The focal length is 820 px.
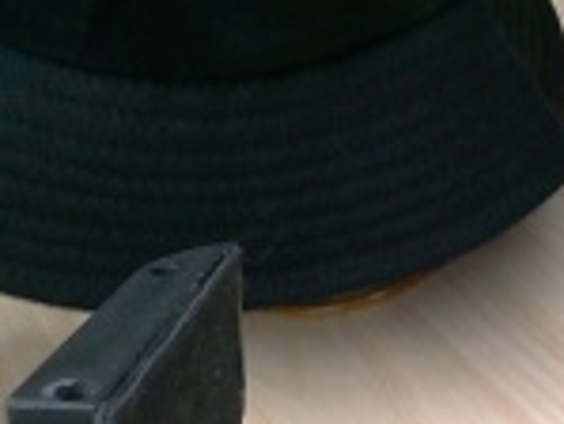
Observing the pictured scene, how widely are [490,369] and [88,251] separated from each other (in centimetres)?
14.2

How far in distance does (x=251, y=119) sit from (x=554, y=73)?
135mm

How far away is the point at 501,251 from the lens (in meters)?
0.321

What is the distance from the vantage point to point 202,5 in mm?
225

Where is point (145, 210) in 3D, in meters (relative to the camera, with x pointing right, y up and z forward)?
(-0.037, 0.000, 0.244)

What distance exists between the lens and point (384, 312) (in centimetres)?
32.6

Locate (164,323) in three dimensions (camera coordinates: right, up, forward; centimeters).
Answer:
(-1.1, -1.1, 8.3)

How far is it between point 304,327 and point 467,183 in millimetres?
124

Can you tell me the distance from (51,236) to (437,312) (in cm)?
14.5

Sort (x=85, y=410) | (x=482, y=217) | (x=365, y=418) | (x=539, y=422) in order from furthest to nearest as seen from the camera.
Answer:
1. (x=365, y=418)
2. (x=539, y=422)
3. (x=482, y=217)
4. (x=85, y=410)

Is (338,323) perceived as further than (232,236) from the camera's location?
Yes

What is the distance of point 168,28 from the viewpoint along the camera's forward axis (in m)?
0.229

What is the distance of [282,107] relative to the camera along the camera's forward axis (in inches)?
9.30

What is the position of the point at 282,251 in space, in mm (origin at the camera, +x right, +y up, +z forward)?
(1, -12, 243)

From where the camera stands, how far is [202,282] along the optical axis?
9.1cm

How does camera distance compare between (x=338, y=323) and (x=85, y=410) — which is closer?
(x=85, y=410)

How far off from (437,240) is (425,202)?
0.012 meters

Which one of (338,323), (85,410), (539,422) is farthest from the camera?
(338,323)

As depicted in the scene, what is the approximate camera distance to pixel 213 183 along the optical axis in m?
0.241

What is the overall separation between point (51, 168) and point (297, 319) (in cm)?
13.1

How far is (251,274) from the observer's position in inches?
9.67

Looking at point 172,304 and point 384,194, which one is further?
point 384,194

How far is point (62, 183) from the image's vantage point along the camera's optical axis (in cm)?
24.8
